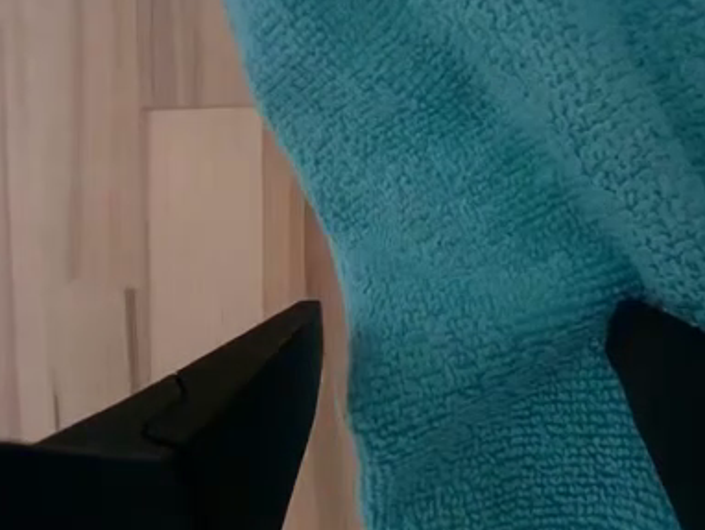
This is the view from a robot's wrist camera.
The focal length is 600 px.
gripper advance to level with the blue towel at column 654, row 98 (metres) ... 0.005
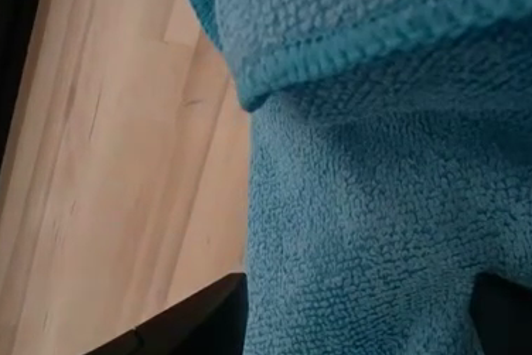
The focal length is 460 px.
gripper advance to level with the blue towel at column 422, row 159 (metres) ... 0.013
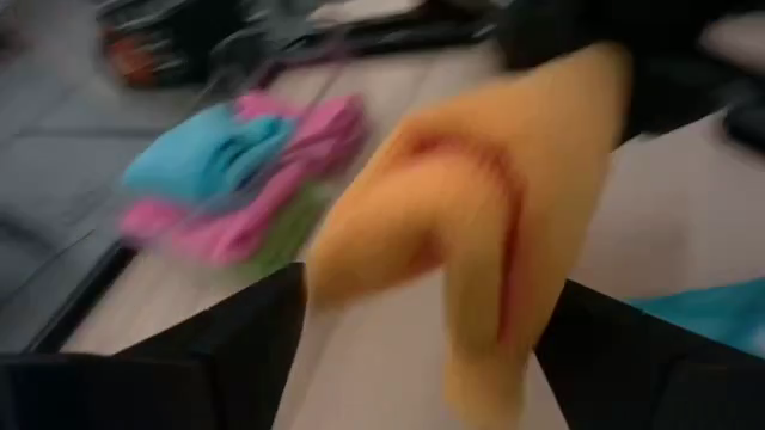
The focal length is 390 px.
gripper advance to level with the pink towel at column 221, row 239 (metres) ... 0.167
